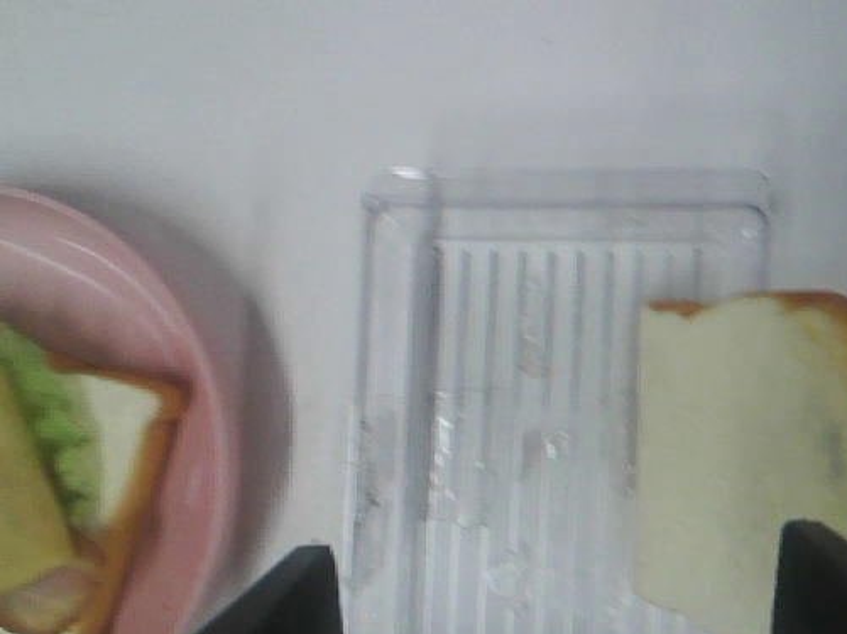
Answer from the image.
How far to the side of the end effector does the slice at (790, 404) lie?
Right by 6.3 centimeters.
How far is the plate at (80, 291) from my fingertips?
27.2 centimeters.
